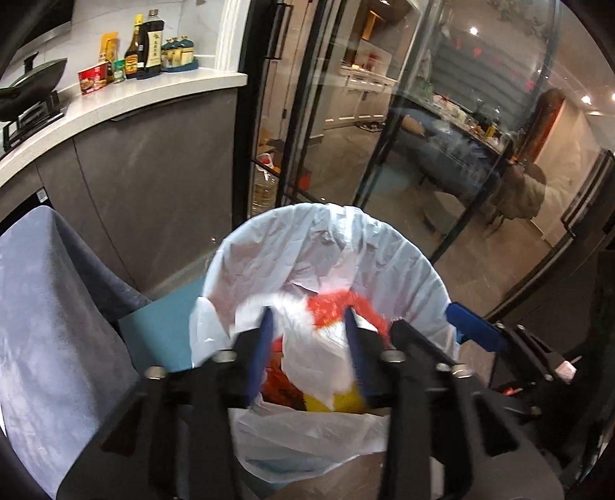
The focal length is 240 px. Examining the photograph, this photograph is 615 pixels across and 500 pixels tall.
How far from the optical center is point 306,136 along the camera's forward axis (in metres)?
0.634

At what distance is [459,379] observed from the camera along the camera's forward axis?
5.9cm

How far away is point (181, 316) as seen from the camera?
0.404 meters

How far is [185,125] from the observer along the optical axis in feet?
1.769

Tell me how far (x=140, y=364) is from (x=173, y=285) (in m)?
0.638

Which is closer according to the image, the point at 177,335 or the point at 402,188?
the point at 177,335

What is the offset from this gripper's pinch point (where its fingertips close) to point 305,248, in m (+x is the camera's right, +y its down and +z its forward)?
(-0.003, -0.037, 0.170)

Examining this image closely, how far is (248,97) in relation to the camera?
64.6 centimetres

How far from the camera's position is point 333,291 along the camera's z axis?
1.116 ft

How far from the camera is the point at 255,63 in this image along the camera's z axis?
0.565 meters

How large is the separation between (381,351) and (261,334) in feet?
0.164

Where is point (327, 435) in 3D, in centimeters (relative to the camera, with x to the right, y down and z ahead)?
(1.2, 11.1, 10.9)

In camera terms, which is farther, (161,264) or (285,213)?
(161,264)

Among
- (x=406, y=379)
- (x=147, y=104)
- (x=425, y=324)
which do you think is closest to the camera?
(x=406, y=379)

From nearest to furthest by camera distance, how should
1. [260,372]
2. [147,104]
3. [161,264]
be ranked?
[260,372], [147,104], [161,264]

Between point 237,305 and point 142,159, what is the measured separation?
53.9cm

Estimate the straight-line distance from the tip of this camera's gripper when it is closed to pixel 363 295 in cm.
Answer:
22.5

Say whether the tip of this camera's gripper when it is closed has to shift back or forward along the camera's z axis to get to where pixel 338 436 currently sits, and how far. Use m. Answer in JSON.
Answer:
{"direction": "back", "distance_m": 0.021}

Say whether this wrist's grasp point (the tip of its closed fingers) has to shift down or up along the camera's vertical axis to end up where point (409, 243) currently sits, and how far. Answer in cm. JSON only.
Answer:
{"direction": "up", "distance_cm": 4.2}

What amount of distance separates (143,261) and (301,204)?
75.3cm

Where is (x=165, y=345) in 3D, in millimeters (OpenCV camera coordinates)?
(-266, 178, 359)

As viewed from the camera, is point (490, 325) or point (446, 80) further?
point (446, 80)

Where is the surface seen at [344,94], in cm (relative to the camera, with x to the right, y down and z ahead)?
(9.1, -39.0, 49.7)

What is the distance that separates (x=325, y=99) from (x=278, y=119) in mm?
209

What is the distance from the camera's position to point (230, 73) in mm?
545

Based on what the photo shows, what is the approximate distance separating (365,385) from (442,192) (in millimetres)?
505

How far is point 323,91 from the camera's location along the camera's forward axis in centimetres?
53.4
